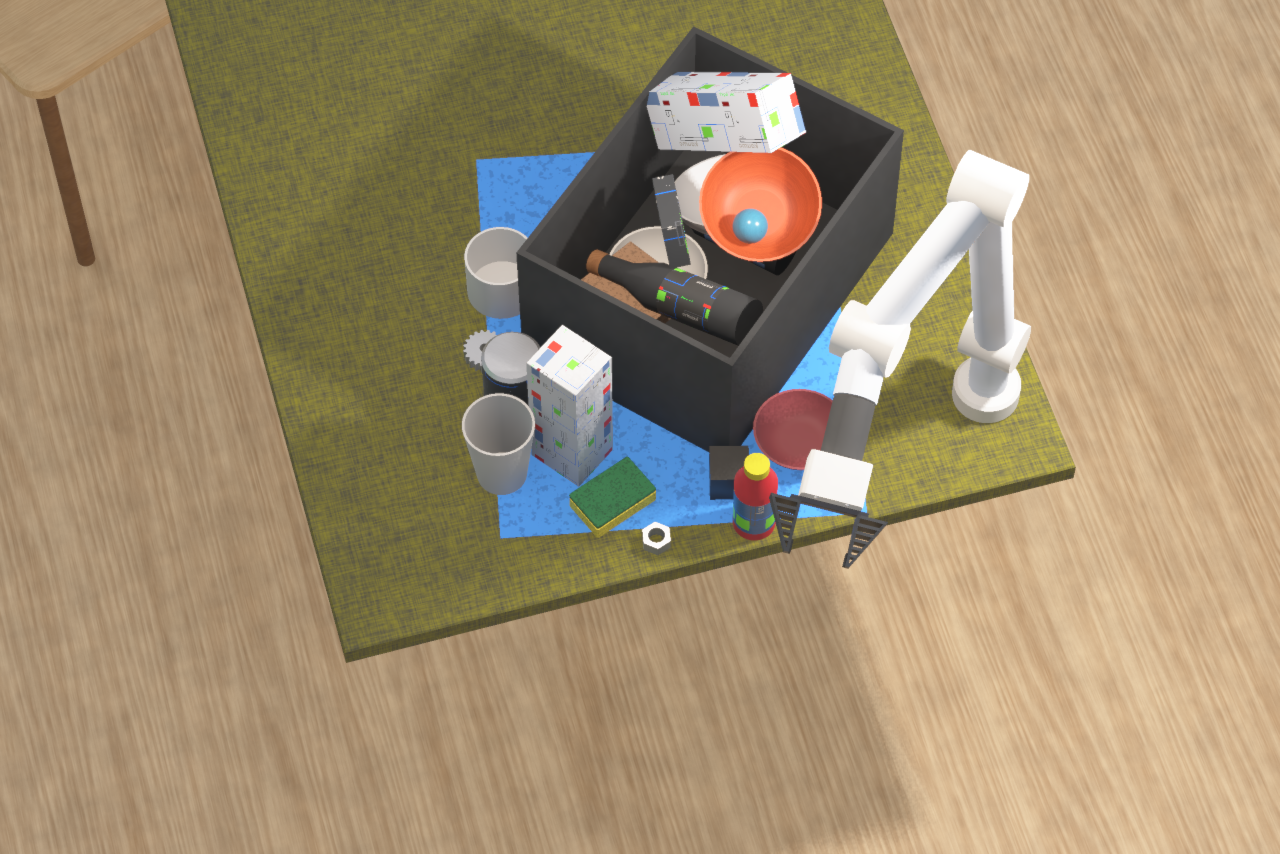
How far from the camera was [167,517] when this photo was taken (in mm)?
5053

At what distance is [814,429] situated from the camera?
4.152 m

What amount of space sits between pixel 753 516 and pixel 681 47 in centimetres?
60.2

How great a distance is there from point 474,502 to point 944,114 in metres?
1.610

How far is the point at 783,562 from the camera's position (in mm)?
5009

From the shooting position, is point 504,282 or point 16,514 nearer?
point 504,282

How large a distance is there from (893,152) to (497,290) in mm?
515

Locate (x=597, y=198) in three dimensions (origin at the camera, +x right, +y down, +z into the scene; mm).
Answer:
(-52, -280, 4167)

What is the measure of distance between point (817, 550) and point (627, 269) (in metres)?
1.009

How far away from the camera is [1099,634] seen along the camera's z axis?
4945mm

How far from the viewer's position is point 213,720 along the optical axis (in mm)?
4877

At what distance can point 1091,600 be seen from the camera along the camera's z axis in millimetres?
4975

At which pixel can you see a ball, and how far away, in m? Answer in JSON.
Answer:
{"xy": [750, 226], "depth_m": 4.082}

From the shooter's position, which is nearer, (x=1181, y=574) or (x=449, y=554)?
(x=449, y=554)

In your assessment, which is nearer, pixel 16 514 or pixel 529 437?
pixel 529 437

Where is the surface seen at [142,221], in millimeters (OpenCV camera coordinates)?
(-781, -322, 5332)

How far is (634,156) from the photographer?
421.5cm

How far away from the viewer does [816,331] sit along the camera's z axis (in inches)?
165.53
